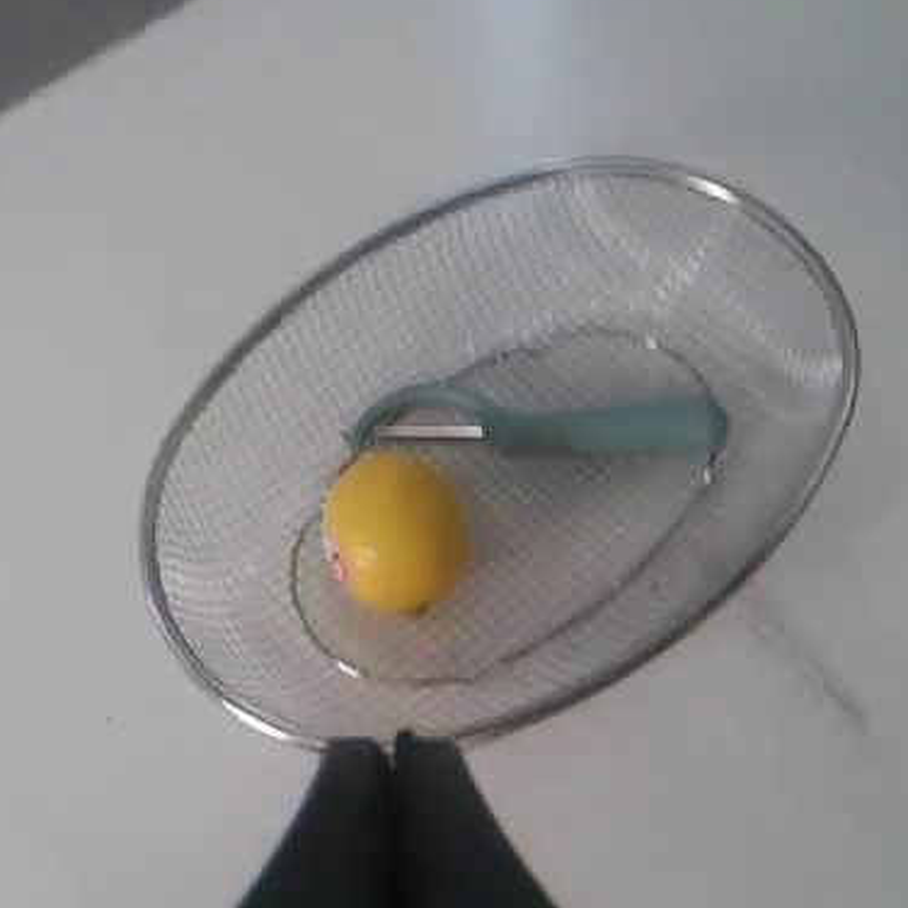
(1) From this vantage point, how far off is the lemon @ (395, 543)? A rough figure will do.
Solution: Maybe 46 centimeters.
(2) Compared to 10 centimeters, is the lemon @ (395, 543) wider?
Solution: no
